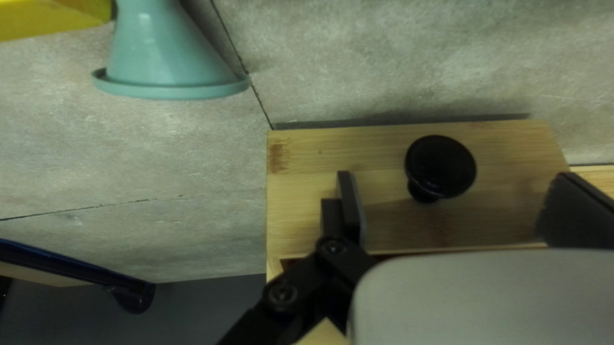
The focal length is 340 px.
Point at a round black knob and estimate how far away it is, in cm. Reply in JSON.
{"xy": [440, 162], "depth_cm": 15.7}
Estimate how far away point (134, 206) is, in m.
0.284
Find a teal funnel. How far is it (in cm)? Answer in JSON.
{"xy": [167, 65], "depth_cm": 10.6}
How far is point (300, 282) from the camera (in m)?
0.099
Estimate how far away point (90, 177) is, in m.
0.239
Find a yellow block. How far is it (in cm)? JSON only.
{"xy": [30, 17], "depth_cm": 9.0}
